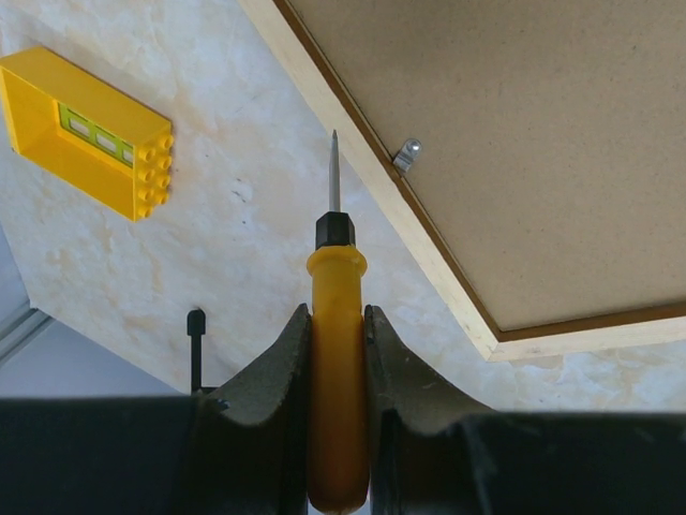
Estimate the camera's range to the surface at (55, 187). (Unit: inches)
15 inches.

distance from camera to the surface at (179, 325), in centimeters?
43 centimeters.

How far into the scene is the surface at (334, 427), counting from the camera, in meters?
0.11 meters.

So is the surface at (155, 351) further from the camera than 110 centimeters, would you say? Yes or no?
No.

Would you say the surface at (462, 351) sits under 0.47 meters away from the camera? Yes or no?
Yes.

